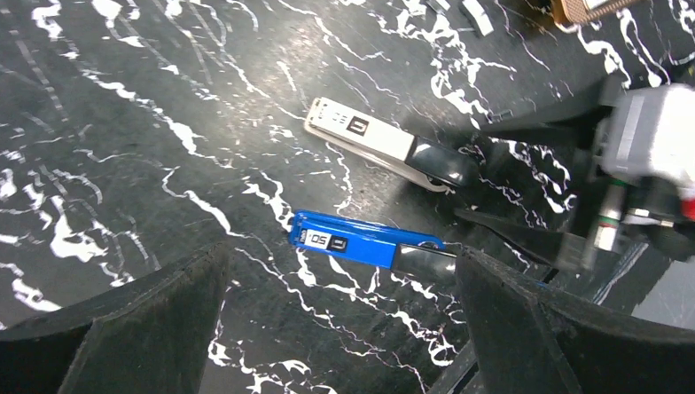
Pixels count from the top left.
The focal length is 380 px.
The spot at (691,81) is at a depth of 0.454 meters.
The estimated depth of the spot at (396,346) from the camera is 0.385 meters.
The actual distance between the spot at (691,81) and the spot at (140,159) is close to 0.604 meters.
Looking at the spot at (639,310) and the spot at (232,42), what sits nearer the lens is the spot at (232,42).
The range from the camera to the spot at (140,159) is 0.311 meters.
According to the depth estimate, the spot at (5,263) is 0.297 meters from the camera.
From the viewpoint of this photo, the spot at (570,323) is 0.075 meters away.
